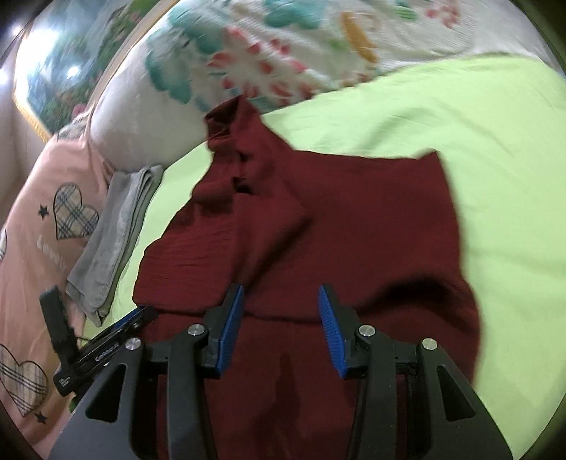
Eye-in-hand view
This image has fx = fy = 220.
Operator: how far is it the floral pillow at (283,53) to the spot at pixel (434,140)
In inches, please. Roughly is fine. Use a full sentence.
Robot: The floral pillow at (283,53) and the spot at pixel (434,140) are 13 in apart.
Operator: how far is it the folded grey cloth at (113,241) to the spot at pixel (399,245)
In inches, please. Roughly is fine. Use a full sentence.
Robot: The folded grey cloth at (113,241) and the spot at pixel (399,245) are 26 in apart.
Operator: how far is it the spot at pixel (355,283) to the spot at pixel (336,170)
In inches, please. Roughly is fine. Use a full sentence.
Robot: The spot at pixel (355,283) and the spot at pixel (336,170) are 6 in apart.
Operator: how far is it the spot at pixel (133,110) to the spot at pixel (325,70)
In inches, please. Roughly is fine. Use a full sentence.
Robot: The spot at pixel (133,110) and the spot at pixel (325,70) are 20 in apart.
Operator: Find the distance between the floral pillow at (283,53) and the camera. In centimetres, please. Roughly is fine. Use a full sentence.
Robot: The floral pillow at (283,53) lies at roughly 32 cm from the camera.
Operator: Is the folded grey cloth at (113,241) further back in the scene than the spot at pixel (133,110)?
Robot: Yes.
